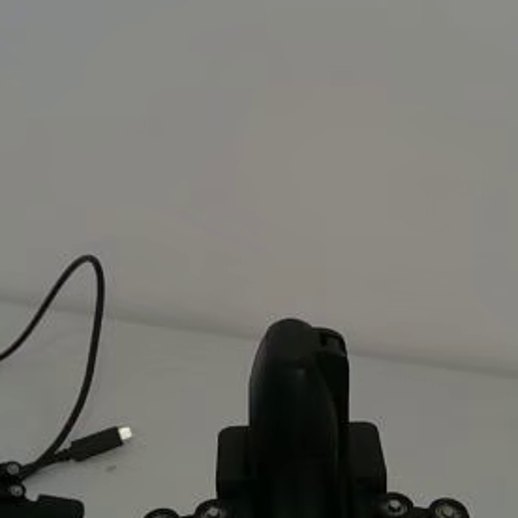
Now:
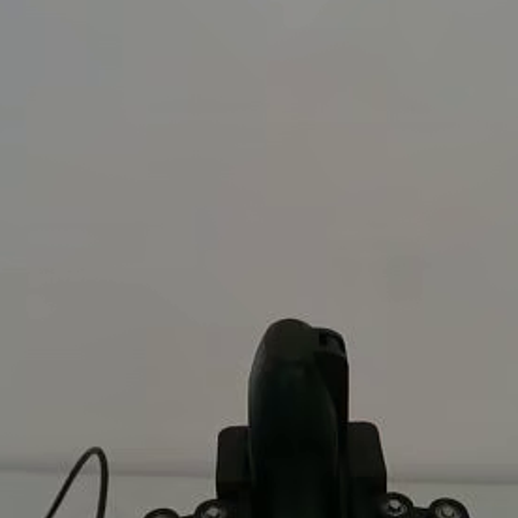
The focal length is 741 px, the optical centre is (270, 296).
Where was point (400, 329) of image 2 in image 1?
[427, 199]
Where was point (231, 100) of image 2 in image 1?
out of view
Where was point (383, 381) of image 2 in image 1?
[399, 253]
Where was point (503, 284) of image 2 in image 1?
out of view
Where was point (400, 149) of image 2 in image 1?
[464, 1]
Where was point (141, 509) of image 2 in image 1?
[134, 345]
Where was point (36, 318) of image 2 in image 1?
[52, 134]
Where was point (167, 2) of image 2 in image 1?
out of view
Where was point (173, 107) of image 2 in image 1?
out of view
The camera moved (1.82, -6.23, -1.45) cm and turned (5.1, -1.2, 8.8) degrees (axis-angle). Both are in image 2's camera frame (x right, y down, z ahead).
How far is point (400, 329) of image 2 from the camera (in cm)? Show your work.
In image 1: (427, 199)
Lens distortion: small
Without the rotation = (427, 199) rotated by (-5.1, 1.2, -8.8) degrees = (430, 241)
Parallax in y = 241 - 329 = -88 px
Pixels from centre = 241 - 296 = -55 px
Depth = (focal length * move down - pixels from centre * move ahead) / parallax = (741 * (-6.23) - (-55) * (-1.45)) / (-88) = (-4616.43 - 79.75) / (-88) = -4696.18 / (-88) = 53.4 cm
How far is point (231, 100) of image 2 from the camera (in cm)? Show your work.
In image 1: out of view, so can't triangulate
Estimated depth ~ 47.7 cm
